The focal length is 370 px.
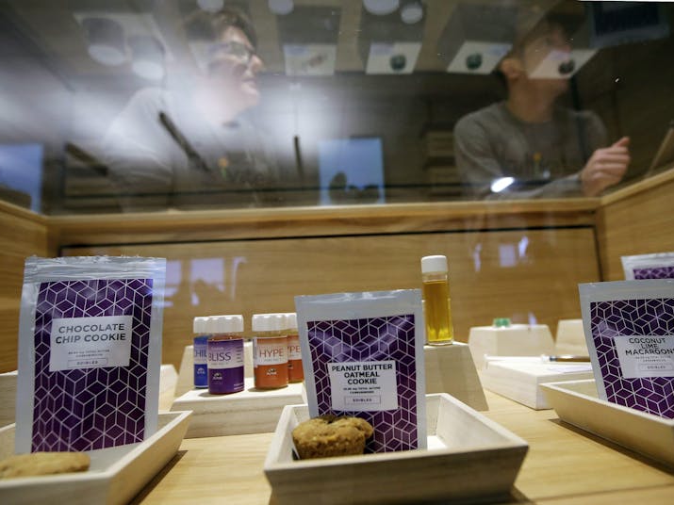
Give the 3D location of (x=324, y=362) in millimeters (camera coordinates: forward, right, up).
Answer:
(466, -15, -140)

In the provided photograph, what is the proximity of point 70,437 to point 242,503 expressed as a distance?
0.79ft

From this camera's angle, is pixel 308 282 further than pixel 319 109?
No

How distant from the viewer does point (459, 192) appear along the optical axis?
1448mm

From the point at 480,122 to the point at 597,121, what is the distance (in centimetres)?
49

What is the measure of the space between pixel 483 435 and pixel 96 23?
7.14 feet

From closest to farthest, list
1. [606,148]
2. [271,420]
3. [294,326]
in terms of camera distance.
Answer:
[271,420], [294,326], [606,148]

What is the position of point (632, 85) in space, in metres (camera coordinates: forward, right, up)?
(1.00, 0.81, 0.46)

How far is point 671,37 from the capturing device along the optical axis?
0.89 metres

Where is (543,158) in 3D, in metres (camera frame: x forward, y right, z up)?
(1.54, 0.87, 0.40)

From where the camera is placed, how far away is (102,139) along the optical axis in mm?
2132

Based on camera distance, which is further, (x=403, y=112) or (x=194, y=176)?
(x=403, y=112)

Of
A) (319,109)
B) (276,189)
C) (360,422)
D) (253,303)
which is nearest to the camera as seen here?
(360,422)

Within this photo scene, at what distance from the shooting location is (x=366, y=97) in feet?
7.80

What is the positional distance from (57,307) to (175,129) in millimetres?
1888

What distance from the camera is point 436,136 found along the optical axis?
2.56 m

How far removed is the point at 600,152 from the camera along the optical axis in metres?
1.14

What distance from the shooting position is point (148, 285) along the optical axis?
0.51 m

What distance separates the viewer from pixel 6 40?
990mm

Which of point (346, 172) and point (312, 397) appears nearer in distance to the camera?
point (312, 397)

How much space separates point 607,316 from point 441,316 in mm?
253

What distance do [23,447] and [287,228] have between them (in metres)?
0.67

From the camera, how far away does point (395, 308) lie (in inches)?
18.8
